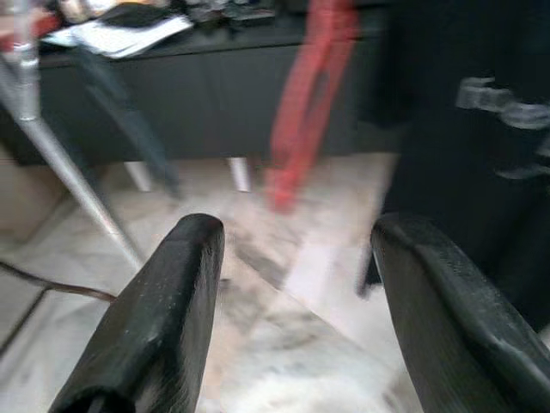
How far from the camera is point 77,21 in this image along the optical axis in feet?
3.53

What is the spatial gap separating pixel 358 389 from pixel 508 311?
31.36 inches

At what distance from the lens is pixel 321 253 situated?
1003 millimetres

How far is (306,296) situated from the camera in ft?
3.01

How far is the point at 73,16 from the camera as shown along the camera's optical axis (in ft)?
3.49

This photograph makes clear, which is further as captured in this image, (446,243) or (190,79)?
(190,79)

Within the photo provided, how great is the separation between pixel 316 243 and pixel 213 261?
96.0cm

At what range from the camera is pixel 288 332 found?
85.6 centimetres

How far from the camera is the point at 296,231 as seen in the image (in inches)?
42.24

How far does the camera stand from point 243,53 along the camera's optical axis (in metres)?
0.82

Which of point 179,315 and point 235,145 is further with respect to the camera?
point 235,145

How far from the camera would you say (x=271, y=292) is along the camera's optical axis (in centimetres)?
93.6

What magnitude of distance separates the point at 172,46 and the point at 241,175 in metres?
0.46

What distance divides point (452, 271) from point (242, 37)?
0.87 m

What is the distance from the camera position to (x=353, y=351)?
2.640 ft

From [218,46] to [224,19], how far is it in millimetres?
127

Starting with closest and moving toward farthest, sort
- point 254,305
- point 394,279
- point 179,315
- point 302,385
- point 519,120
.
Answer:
point 179,315 → point 394,279 → point 519,120 → point 302,385 → point 254,305

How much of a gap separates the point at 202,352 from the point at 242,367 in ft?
2.68

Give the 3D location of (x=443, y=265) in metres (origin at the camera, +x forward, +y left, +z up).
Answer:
(0.069, -0.033, -0.012)

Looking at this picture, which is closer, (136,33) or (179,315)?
(179,315)

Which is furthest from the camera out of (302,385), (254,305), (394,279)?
(254,305)

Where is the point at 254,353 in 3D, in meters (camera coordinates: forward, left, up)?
(0.832, 0.054, -0.352)

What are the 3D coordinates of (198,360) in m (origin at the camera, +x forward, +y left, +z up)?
(0.072, 0.016, -0.032)
